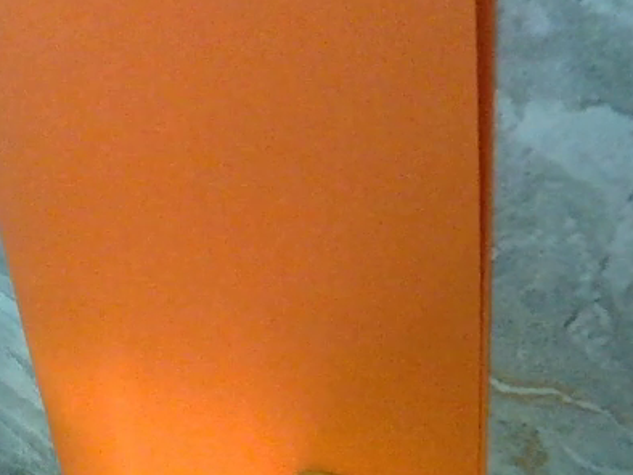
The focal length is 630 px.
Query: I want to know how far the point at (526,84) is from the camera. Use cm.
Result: approx. 6 centimeters
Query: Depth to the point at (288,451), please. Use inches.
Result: approx. 4 inches
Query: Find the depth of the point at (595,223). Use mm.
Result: approx. 60 millimeters
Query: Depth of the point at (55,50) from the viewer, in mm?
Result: approx. 104 millimeters
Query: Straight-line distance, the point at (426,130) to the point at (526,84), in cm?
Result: approx. 1 centimeter
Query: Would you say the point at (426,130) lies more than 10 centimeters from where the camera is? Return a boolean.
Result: false
